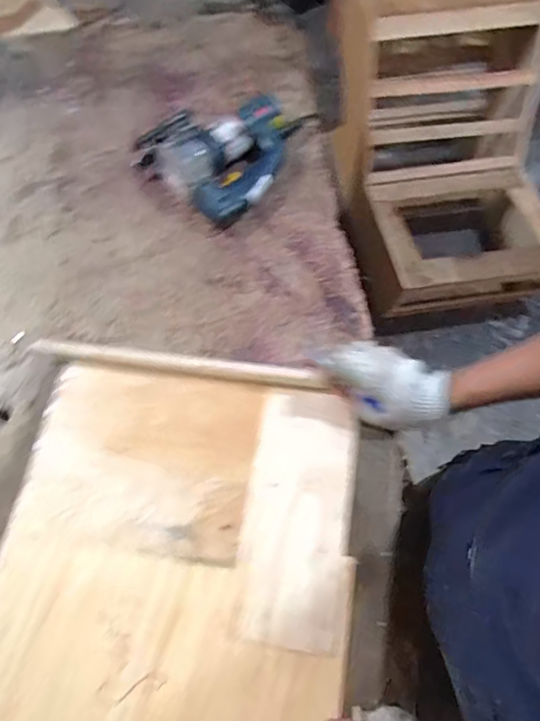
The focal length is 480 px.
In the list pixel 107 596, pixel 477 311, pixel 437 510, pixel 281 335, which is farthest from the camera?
pixel 477 311

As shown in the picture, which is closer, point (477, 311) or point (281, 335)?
point (281, 335)

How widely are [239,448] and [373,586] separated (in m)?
0.21

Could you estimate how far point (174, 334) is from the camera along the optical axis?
712mm

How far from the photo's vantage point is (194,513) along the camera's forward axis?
551mm

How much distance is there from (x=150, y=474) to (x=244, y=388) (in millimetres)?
152

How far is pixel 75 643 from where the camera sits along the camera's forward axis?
50.2 centimetres

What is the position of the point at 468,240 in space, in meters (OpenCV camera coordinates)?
(0.662, -0.400, 1.611)

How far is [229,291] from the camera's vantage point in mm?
734

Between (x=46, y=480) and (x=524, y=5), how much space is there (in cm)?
144.6

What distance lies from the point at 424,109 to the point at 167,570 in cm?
140.0

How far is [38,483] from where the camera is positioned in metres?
0.57

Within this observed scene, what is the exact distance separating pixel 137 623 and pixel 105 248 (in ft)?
1.77

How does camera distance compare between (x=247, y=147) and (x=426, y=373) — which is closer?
(x=426, y=373)

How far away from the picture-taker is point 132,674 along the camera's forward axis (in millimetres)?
492

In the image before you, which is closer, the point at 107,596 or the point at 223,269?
the point at 107,596

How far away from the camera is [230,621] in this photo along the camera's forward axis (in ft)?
1.66

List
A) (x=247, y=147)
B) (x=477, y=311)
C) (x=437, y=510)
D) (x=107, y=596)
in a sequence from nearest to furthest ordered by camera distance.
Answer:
(x=107, y=596), (x=437, y=510), (x=247, y=147), (x=477, y=311)

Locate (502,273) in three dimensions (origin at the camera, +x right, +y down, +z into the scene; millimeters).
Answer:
(611, -228, 1272)

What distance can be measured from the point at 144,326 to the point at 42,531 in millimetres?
304

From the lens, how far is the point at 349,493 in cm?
54.0

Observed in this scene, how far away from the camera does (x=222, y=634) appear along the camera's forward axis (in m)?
0.50

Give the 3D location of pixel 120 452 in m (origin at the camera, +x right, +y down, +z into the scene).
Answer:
(-0.182, 0.111, 0.588)
